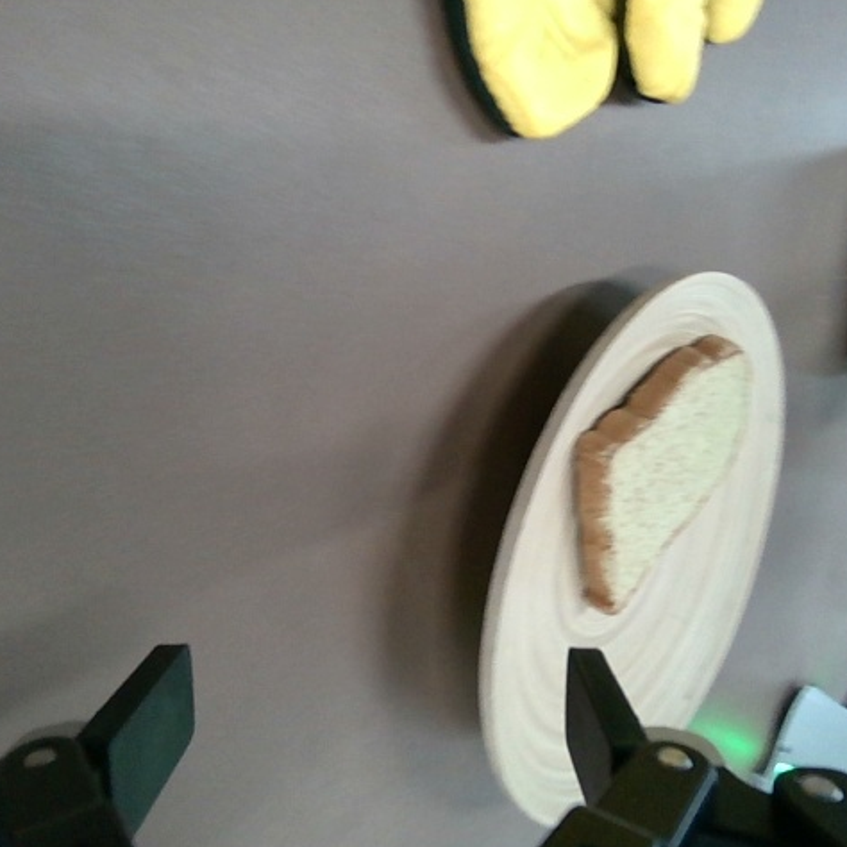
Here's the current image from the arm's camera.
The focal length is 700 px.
Measured left/right from the fingertips, the plate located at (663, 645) sits 169 mm right.
For the fingertips to be even with the plate, the arm must advance 283 mm.
